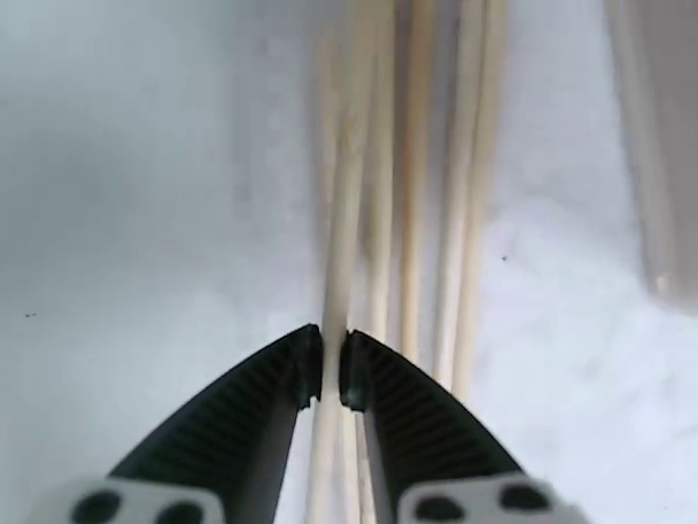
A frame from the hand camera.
(1) Say how much deeper the point at (437, 289) sits than the point at (442, 25). Tell me briefly.
Solution: 0.8 inches behind.
(2) I want to know how far the point at (650, 267) is from the camera. Tell me briefly.
Solution: It's 6.3 inches away.
(3) Range to the point at (46, 360)? Tell me briefly.
Solution: Maybe 6.0 inches.
(4) Compute the depth of the point at (156, 509) in camera coordinates. Tell me briefly.
Solution: It's roughly 2.8 inches from the lens.
(5) Estimate the distance between the camera and the point at (307, 453). Tell me briefly.
Solution: Roughly 6.2 inches.
(6) From where this photo was taken, how far away is the point at (448, 337)? Tell me briefly.
Solution: It's about 6.3 inches away.
(7) What's the straight distance from the point at (448, 337) over to the point at (46, 360)? Tell me briefly.
Solution: Around 4.7 inches, point to point.
